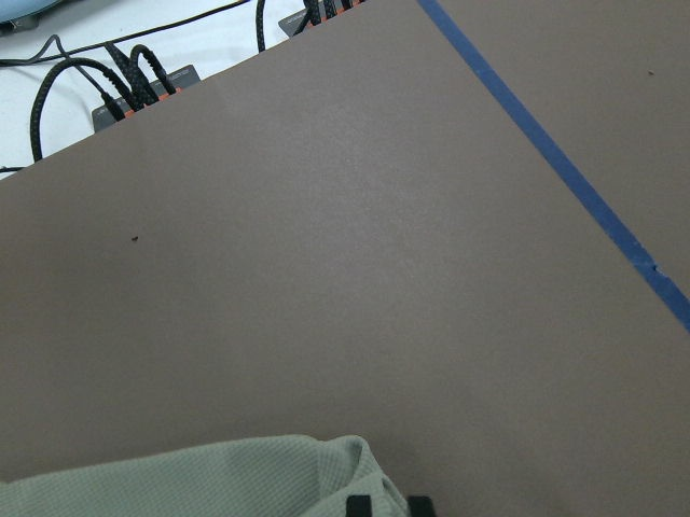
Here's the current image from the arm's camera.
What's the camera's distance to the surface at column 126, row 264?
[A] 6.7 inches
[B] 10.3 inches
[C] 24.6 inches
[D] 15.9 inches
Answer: B
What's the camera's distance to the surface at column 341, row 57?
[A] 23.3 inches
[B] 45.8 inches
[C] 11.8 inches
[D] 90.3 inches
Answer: C
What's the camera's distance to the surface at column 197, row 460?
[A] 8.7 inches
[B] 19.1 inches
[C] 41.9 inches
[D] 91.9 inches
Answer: A
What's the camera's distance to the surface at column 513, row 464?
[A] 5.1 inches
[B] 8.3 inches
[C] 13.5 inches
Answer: B
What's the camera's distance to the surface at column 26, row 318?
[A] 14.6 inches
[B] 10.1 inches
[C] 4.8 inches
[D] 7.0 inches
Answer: B
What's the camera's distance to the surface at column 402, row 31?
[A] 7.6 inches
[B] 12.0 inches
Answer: B
